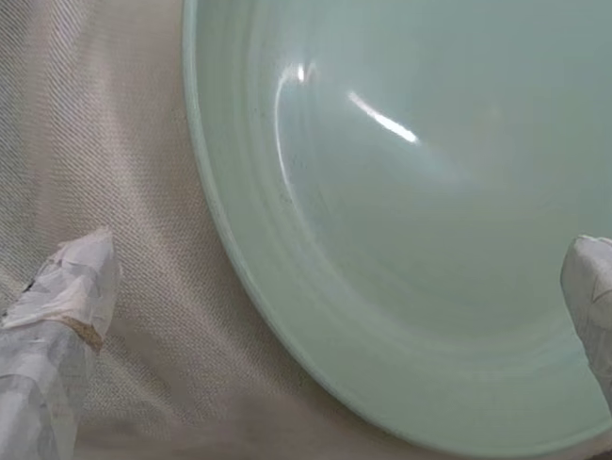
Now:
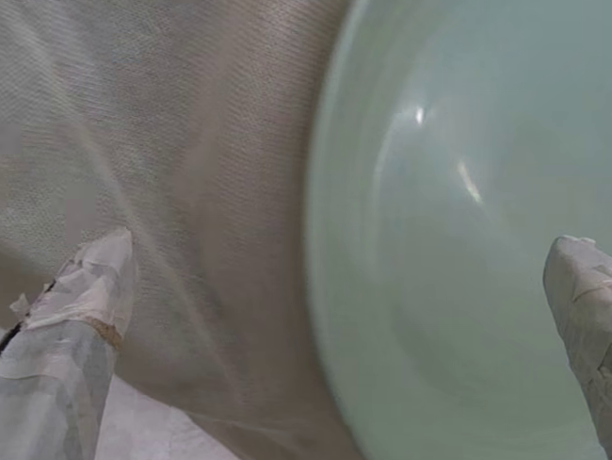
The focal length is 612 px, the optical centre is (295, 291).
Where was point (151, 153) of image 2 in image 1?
[2, 217]
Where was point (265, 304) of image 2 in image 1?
[159, 323]
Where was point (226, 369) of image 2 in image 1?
[154, 397]
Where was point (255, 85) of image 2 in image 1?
[63, 120]
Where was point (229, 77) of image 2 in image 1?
[38, 122]
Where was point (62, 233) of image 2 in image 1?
out of view
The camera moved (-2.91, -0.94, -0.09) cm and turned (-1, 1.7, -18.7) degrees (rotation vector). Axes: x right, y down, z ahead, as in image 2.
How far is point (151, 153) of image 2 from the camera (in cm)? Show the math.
Same point in image 1: (2, 217)
Lens distortion: small
With the camera's turn undone = (2, 217) rotated by (1, -1.7, 18.7) degrees = (20, 111)
Disparity in x = 20 - 151 = -131 px
Pixels from centre = 20 - 295 = -275 px
Depth = (focal length · move right - pixels from centre · move ahead) / disparity = (612 · (-2.91) - (-275) · (-0.09)) / (-131) = (-1780.92 - 24.75) / (-131) = -1805.67 / (-131) = 13.8 cm
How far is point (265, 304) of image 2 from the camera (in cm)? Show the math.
Same point in image 1: (159, 323)
Lens distortion: small
With the camera's turn undone = (159, 323) rotated by (1, -1.7, 18.7) degrees = (139, 264)
Disparity in x = 139 - 265 = -126 px
Pixels from centre = 139 - 295 = -156 px
Depth = (focal length · move right - pixels from centre · move ahead) / disparity = (612 · (-2.91) - (-156) · (-0.09)) / (-126) = (-1780.92 - 14.04) / (-126) = -1794.96 / (-126) = 14.2 cm
